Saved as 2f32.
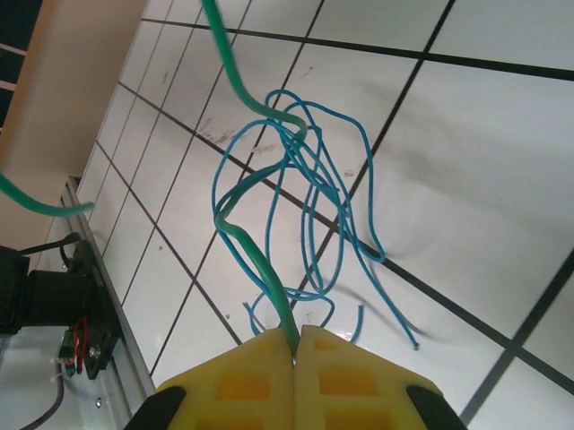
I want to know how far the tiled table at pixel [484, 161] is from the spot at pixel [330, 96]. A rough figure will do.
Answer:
roughly 11 centimeters
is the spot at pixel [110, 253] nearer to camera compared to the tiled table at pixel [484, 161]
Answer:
no
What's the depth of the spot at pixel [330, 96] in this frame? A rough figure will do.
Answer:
roughly 22 centimeters
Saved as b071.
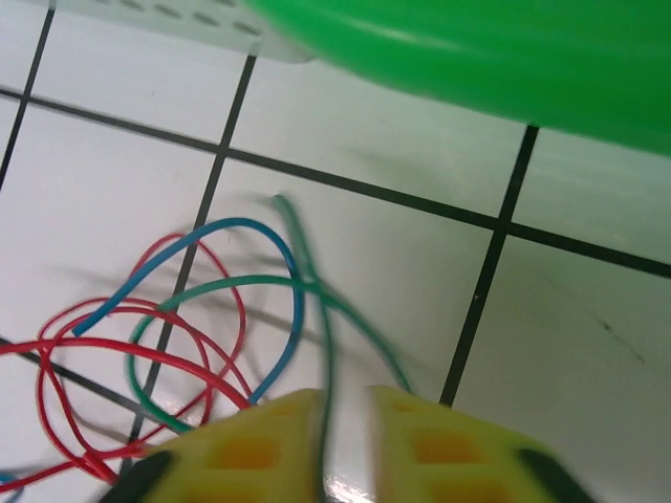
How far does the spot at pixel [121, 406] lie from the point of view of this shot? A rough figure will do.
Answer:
roughly 15 centimeters
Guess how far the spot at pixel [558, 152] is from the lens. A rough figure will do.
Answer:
roughly 12 centimeters
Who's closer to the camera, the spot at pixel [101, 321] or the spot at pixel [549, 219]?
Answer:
the spot at pixel [549, 219]
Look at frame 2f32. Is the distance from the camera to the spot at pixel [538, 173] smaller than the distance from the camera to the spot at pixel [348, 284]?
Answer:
yes
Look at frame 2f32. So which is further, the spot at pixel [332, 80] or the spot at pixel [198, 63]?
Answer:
the spot at pixel [198, 63]
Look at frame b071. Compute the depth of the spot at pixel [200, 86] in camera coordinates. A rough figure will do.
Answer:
roughly 15 centimeters
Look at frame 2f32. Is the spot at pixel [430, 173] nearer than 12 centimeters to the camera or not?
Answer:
no
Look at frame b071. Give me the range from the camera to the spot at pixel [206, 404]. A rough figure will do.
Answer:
roughly 15 centimeters
